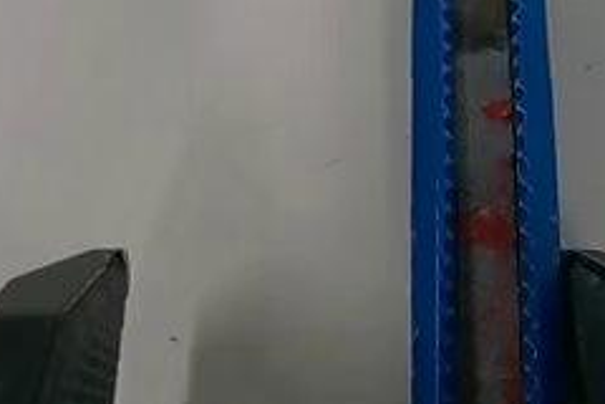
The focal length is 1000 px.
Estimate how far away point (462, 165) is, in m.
0.105
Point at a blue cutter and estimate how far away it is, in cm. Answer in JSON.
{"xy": [490, 324], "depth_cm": 9.7}
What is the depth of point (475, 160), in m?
0.104
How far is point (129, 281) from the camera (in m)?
0.116
